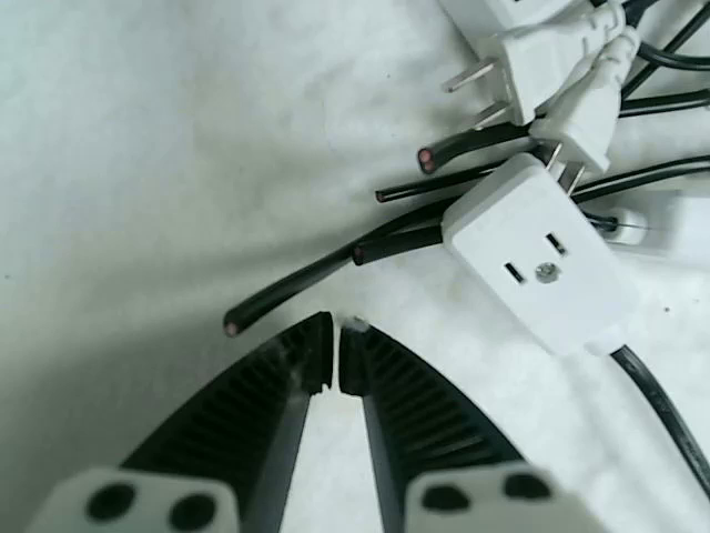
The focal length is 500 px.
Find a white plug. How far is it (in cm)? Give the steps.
Position in the image: (516, 230)
Endpoints: (503, 302), (593, 230)
Span in pixels = sqrt((593 - 503)^2 + (302 - 230)^2) = 115 px
Actual span ≈ 2.7 cm
Distance = focal length * actual span / span in pixels = 500 * 2.7 / 115 = 11.7 cm
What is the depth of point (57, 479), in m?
0.121
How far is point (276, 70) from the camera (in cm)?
13.7
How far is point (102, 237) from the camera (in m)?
0.126
